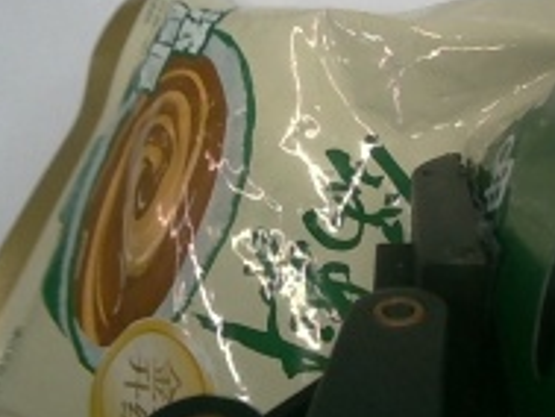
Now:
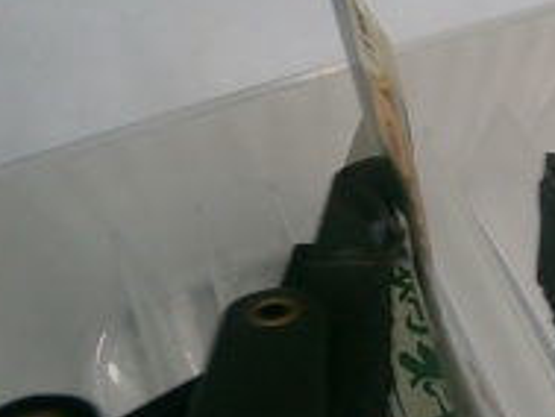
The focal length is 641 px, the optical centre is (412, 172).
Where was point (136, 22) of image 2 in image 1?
out of view
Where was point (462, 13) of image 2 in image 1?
out of view
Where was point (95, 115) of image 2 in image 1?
out of view
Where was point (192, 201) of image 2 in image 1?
out of view
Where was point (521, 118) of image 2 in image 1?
out of view
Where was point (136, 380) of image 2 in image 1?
out of view
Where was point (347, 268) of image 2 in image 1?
on the gripper
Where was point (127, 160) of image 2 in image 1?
out of view
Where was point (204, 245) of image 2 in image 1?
out of view
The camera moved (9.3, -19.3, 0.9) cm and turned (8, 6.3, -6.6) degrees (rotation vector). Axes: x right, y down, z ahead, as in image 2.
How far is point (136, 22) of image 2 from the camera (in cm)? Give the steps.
Match in image 1: out of view, so can't triangulate
Estimated depth ≈ 30.5 cm
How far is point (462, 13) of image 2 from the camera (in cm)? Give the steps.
Match in image 1: out of view, so can't triangulate
Estimated depth ≈ 33.0 cm
